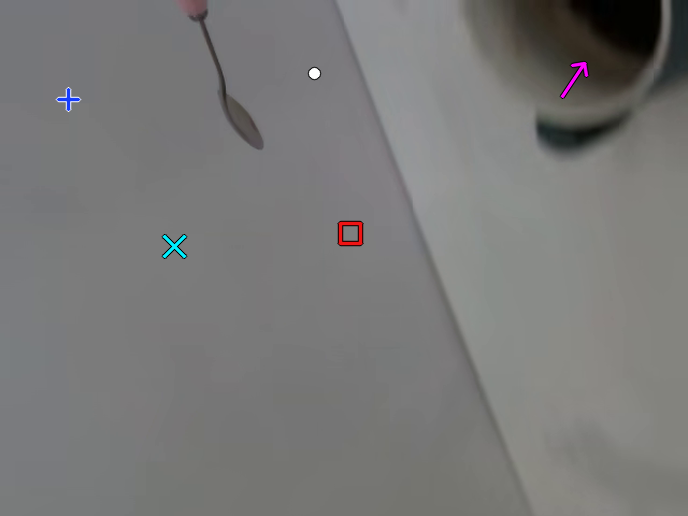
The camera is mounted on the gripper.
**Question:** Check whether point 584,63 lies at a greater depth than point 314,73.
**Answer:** no

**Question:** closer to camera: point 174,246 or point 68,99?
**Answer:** point 68,99

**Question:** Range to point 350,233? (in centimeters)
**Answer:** 47.7 cm

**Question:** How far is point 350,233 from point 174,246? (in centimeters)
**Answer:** 13.5 cm

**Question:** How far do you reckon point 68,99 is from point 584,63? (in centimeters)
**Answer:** 25.4 cm

